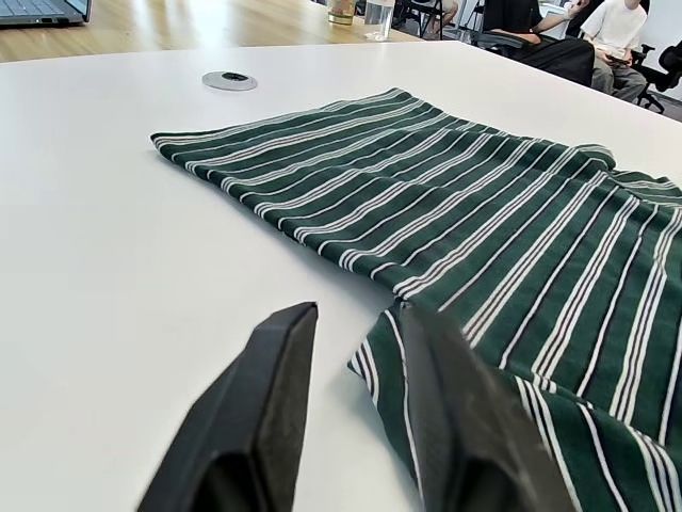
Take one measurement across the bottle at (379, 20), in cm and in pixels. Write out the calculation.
Physical size: about 5.6 cm
Endpoints: (364, 20), (391, 20)
Apparent size = 391 - 364 = 27 px
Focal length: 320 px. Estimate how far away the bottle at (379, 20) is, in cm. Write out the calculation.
Distance from the camera = focal length * physical size / apparent size = 320 * 5.6 / 27 = 66.4 cm
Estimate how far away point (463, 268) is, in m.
0.199
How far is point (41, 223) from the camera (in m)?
0.175
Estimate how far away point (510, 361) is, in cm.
15.7
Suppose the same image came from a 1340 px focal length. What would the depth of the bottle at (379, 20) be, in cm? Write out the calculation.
Distance from the camera = focal length * physical size / apparent size = 1340 * 5.6 / 27 = 277.9 cm
